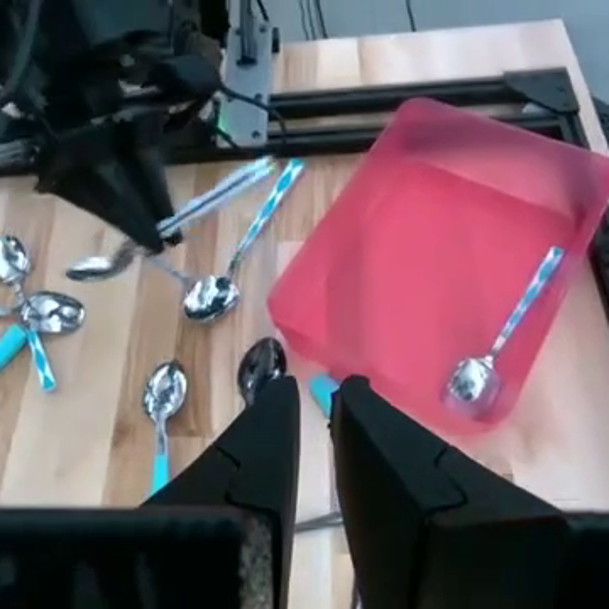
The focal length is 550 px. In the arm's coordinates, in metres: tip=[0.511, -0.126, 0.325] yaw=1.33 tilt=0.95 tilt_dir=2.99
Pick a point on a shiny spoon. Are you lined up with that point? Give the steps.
Shiny spoon: at (212, 296)
Where the gripper would land if lowered vertically: (330, 589)
Offset right in the picture ≈ -0.088 m
Offset up in the picture ≈ 0.224 m
Picture right, in the arm's axes = (cos(yaw), sin(yaw)) = (cos(1.33), sin(1.33)) = (0.238, 0.971)
Picture up, in the arm's axes = (-sin(yaw), cos(yaw)) = (-0.971, 0.238)
Move = offset right × picture right + offset up × picture up = -0.088 × (0.238, 0.971) + 0.224 × (-0.971, 0.238) = (-0.238, -0.032) m
Goal = tip + move = (0.511, -0.126) + (-0.238, -0.032) = (0.273, -0.158) m
Length of the move = √((-0.238)² + (-0.032)²) = 0.240 m
Lined up (within 0.02 m)? 0.240 ≥ 0.02, so no
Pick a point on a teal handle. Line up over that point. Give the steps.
Teal handle: at (2, 352)
Where the gripper would land if lowered vertically: (330, 589)
Offset right in the picture ≈ -0.278 m
Offset up in the picture ≈ 0.187 m
Picture right, in the arm's axes = (cos(yaw), sin(yaw)) = (cos(1.33), sin(1.33)) = (0.238, 0.971)
Picture up, in the arm's axes = (-sin(yaw), cos(yaw)) = (-0.971, 0.238)
Move = offset right × picture right + offset up × picture up = -0.278 × (0.238, 0.971) + 0.187 × (-0.971, 0.238) = (-0.248, -0.225) m
Goal = tip + move = (0.511, -0.126) + (-0.248, -0.225) = (0.263, -0.351) m
Length of the move = √((-0.248)² + (-0.225)²) = 0.335 m
Lined up before the move (within 0.02 m)? 0.335 ≥ 0.02, so no
